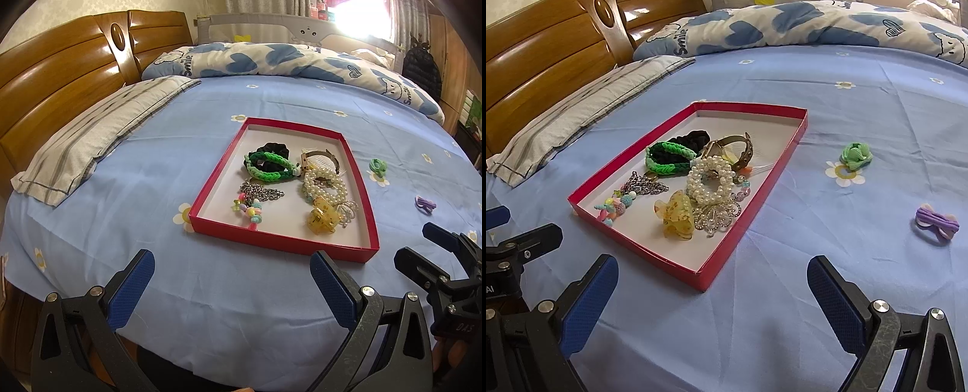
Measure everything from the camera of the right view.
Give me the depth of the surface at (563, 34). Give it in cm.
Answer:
64.8 cm
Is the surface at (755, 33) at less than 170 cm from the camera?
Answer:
Yes
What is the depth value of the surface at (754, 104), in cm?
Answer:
36.0 cm
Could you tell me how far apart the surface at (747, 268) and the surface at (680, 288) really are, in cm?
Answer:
5.4 cm
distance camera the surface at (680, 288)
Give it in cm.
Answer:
17.2 cm
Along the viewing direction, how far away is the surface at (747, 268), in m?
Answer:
0.178 m
